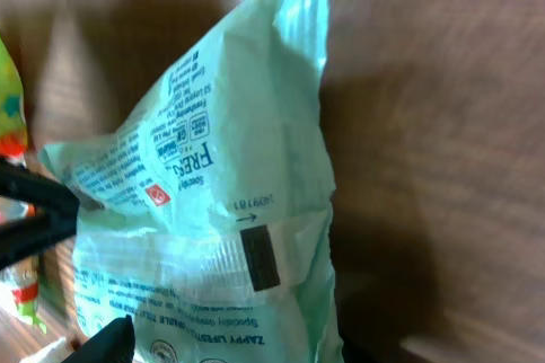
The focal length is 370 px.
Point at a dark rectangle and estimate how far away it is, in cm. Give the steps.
Pixel: (255, 236)
Endpoints: (253, 227), (267, 288)
Apparent size = sqrt((267 - 253)^2 + (288 - 227)^2) = 63 px
Physical size: about 1.3 cm
Depth = focal length * physical size / apparent size = 370 * 1.3 / 63 = 7.6 cm
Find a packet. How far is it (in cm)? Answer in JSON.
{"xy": [202, 186], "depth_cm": 8.3}
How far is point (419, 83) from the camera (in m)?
0.07
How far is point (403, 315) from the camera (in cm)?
8.4
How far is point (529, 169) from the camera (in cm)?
6.4
